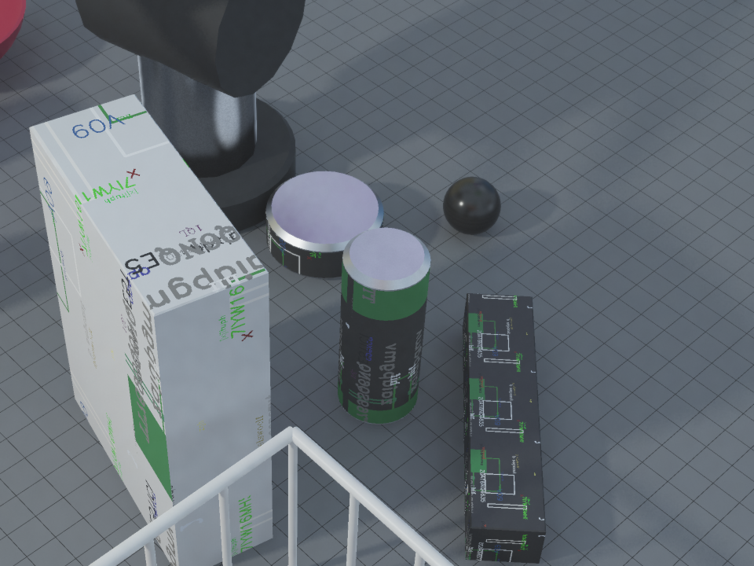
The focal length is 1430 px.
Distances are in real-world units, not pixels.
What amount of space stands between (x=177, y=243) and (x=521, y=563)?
0.305 meters

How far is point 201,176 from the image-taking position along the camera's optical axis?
3.426ft

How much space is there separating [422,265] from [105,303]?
0.194m

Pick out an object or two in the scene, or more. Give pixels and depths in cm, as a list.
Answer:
- can (382, 324): 86.3 cm

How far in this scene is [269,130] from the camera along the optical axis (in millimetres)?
1086

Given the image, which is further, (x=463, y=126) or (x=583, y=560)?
(x=463, y=126)

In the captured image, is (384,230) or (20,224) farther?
(20,224)

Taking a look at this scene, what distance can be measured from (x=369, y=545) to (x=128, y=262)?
0.264m

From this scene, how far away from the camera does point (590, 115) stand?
3.840 feet

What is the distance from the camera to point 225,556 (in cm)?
77.7

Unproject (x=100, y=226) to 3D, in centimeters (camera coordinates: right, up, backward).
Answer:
(-14.0, 2.9, -72.4)

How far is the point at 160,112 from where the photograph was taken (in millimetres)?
1010

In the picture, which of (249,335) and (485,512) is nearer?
(249,335)

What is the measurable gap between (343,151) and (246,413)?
0.396 metres

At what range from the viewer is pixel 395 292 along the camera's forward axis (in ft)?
2.769

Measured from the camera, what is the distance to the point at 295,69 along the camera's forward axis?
1197mm

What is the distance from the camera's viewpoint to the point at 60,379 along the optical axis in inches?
37.48

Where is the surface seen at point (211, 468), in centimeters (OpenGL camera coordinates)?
(-9.1, -10.2, -78.9)
